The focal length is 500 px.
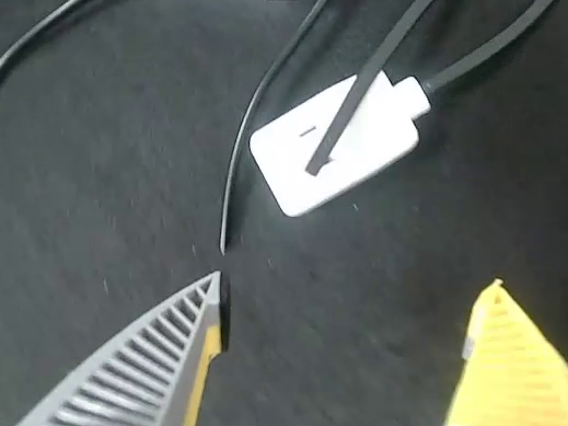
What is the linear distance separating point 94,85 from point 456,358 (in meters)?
0.167

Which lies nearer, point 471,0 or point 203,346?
point 203,346

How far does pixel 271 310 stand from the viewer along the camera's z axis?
18.3cm

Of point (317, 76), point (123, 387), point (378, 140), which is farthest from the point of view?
point (317, 76)

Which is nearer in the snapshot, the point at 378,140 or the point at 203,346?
the point at 203,346

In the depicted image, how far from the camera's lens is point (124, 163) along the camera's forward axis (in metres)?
0.192

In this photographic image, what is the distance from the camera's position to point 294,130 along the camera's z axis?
0.522 ft

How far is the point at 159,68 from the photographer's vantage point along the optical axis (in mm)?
188

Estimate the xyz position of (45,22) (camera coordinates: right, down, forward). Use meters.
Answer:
(-0.095, -0.076, 0.194)

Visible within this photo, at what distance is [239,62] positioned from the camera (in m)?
0.182

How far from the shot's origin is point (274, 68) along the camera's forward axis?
0.178m

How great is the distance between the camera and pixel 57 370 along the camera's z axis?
0.202m

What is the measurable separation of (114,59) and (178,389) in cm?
14.5

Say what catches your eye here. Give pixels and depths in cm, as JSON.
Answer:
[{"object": "flat socket", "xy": [338, 151], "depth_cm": 15.7}]

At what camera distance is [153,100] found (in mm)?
189

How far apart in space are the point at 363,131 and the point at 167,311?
84 millimetres

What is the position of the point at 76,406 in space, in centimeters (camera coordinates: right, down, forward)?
(-3.5, 3.2, 8.2)

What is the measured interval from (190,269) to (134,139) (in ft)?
0.182
